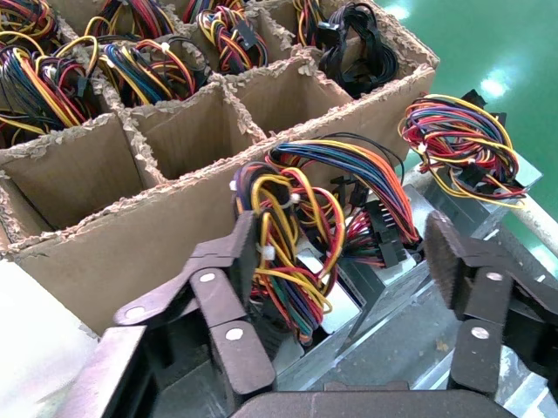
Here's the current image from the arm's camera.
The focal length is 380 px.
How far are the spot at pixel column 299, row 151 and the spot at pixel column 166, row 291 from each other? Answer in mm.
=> 173mm
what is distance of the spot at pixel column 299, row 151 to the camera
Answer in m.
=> 0.263m
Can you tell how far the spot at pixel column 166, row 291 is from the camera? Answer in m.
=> 0.108m
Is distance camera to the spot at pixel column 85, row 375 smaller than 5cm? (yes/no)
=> No
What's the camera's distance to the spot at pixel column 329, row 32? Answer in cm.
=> 34.3cm
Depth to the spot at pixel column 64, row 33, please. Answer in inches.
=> 14.0in
